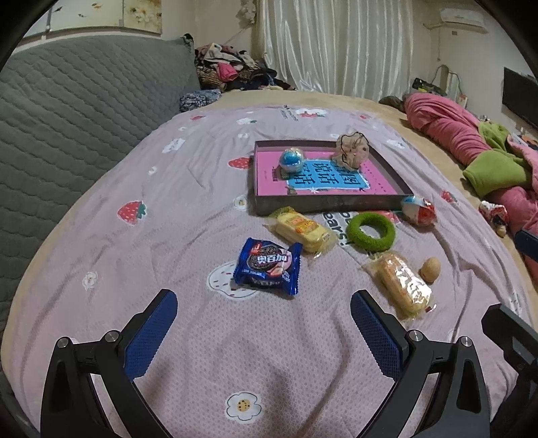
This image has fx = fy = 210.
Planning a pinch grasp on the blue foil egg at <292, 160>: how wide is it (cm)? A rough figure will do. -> approx. 5 centimetres
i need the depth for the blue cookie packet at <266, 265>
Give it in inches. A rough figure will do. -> approx. 9 inches
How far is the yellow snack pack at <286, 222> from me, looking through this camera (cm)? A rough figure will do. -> approx. 28 centimetres
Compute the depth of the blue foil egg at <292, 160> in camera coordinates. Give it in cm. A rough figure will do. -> approx. 38 centimetres
